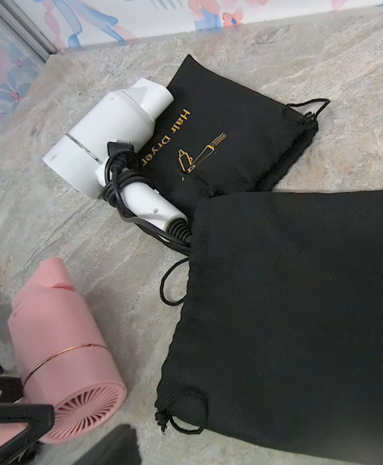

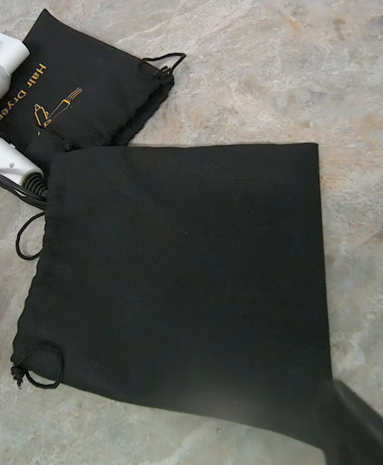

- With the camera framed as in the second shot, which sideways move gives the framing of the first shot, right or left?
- left
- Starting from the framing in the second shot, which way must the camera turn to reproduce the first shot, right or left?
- left
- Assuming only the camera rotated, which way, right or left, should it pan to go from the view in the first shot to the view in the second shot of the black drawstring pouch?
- right
